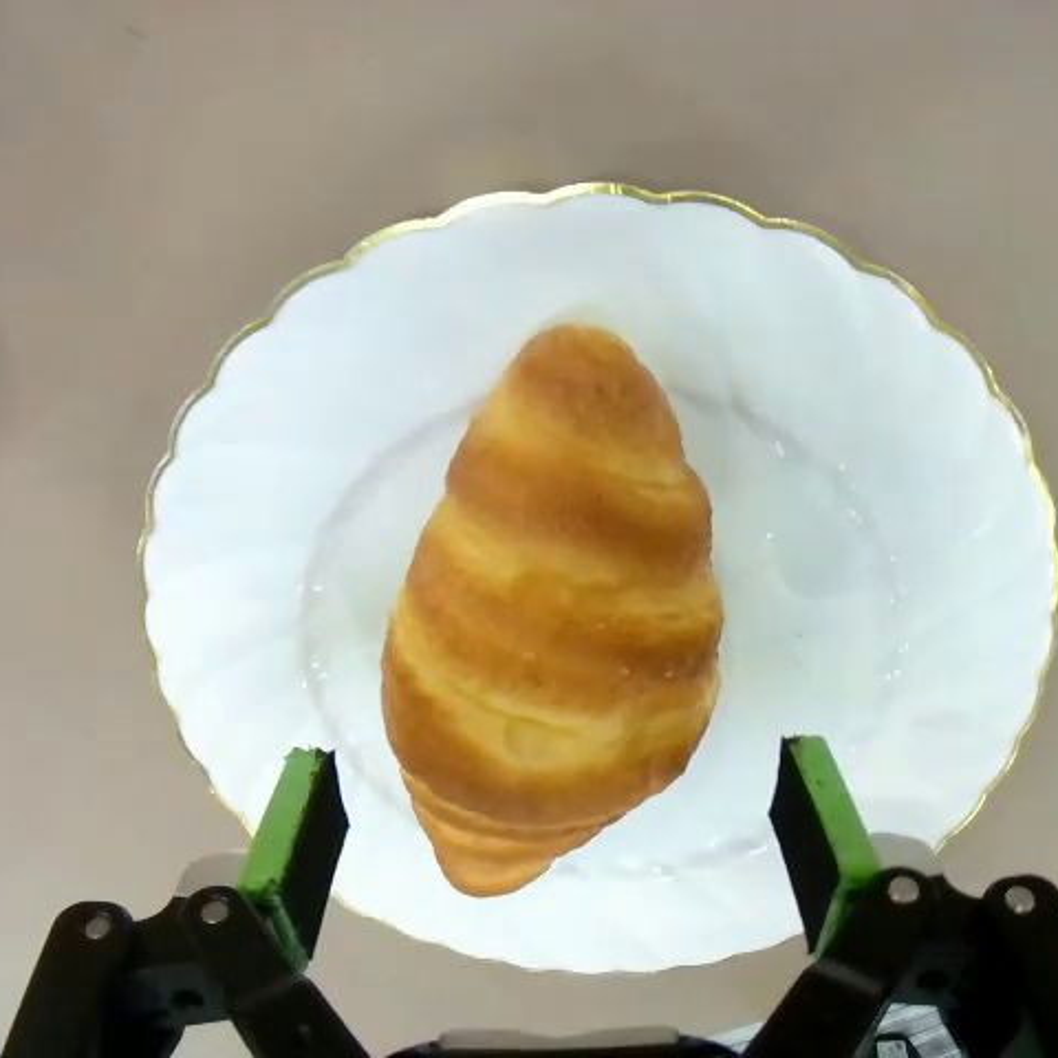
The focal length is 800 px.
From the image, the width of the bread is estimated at 65 millimetres.
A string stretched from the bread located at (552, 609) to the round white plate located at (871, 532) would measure 75 millimetres.
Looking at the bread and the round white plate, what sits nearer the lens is the bread.
